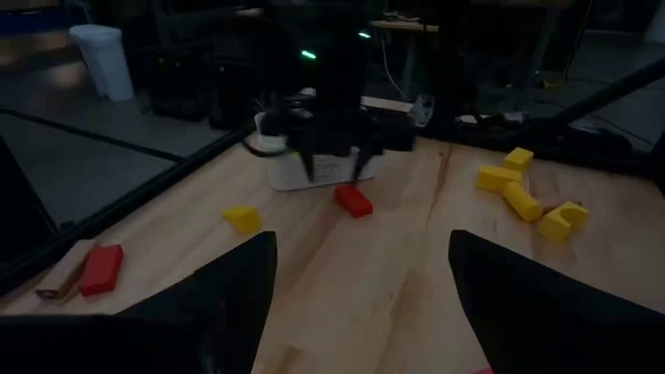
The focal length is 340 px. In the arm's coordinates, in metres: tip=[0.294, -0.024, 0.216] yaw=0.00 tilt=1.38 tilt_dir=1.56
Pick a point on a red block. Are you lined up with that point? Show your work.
Red block: at (96, 284)
Spot straight below the gripper: below the image
Gap right in the image ≈ -0.252 m
Gap up in the image ≈ 0.167 m
Image right, in the arm's axes = (cos(yaw), sin(yaw)) = (cos(0.00), sin(0.00)) = (1.000, 0.000)
Image up, in the arm's axes = (-sin(yaw), cos(yaw)) = (0.000, 1.000)
Move = gap right × image right + gap up × image up = -0.252 × (1.000, 0.000) + 0.167 × (0.000, 1.000) = (-0.252, 0.167) m
Target = tip + move = (0.294, -0.024) + (-0.252, 0.167) = (0.042, 0.143) m
Length of the move = √((-0.252)² + 0.167²) = 0.302 m
Lined up (within 0.02 m)? 0.302 ≥ 0.02, so no
